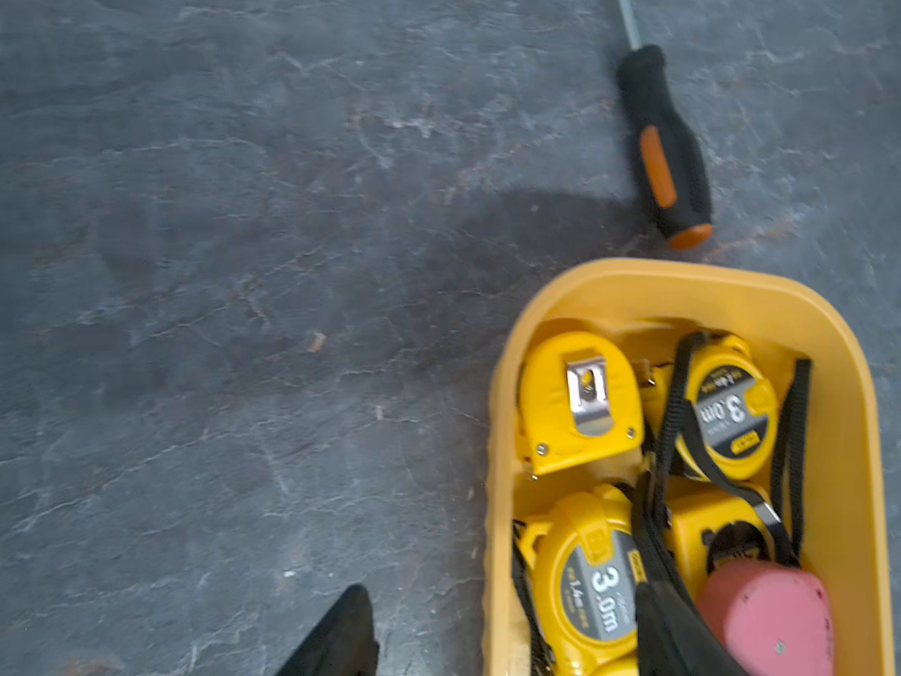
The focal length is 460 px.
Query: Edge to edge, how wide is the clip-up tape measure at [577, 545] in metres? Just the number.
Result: 0.046
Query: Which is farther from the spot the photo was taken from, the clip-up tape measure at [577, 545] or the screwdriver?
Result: screwdriver
